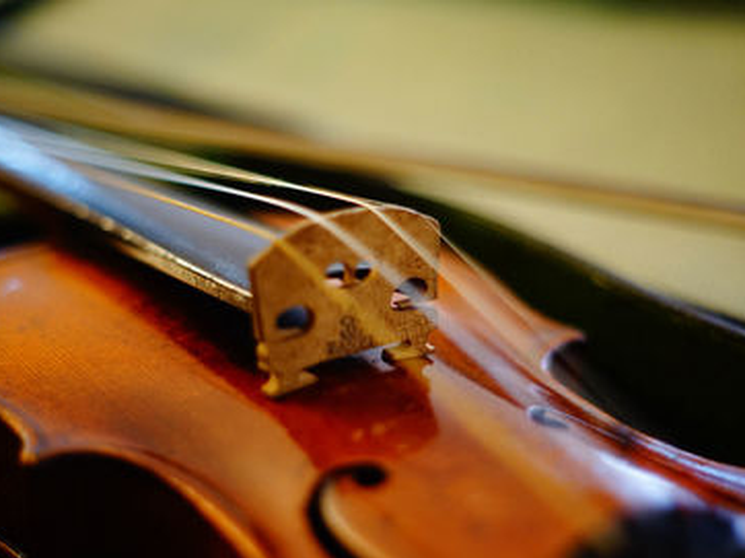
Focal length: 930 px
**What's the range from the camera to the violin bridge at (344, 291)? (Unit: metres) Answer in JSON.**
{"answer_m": 0.183}

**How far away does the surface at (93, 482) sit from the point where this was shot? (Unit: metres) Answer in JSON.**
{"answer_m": 0.186}

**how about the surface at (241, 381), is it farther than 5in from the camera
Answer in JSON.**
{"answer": true}

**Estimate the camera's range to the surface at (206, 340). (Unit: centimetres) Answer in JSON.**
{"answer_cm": 21.1}

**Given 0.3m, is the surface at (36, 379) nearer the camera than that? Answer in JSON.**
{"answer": true}

